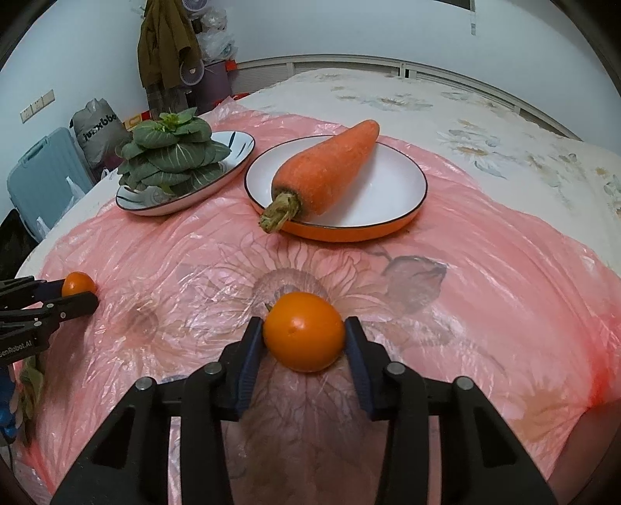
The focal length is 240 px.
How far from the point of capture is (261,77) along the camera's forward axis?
4.766 ft

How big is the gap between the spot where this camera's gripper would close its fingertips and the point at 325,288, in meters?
0.029

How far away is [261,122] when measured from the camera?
32.6cm

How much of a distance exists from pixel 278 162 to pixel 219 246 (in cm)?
11.3

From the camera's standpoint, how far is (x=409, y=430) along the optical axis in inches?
1.90

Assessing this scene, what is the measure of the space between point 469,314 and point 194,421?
15.5 cm

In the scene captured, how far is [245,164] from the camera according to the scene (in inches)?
9.25

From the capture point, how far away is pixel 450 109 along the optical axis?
1.469 ft

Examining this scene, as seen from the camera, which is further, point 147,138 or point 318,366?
point 147,138

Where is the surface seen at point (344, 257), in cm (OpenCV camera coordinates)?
(2.8, -0.2, 16.4)

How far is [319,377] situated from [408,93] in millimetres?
761

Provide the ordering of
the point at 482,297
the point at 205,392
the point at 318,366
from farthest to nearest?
the point at 482,297 → the point at 318,366 → the point at 205,392

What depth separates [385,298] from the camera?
5.50 inches

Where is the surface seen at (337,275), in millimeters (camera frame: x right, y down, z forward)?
(22, 10, 154)

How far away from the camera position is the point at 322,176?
0.162 metres

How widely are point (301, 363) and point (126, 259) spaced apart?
0.181 meters

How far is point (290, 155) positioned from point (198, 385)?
0.234m

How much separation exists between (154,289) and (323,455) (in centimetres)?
15.3

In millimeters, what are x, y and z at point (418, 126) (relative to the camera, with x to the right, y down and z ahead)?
(197, -230, 330)

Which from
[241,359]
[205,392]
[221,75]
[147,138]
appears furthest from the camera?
[221,75]

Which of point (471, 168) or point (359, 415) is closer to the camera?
point (359, 415)

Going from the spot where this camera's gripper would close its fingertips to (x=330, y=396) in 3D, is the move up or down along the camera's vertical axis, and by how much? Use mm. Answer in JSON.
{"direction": "down", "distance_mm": 32}

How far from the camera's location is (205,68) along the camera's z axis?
123.1cm

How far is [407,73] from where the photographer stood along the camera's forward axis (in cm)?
107.5

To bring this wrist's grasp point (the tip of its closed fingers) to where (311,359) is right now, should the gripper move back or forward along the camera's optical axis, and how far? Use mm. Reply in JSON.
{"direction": "back", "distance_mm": 26}

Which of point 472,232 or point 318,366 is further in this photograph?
point 472,232

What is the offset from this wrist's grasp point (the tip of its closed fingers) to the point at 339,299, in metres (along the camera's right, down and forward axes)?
(0.020, -0.013, 0.012)
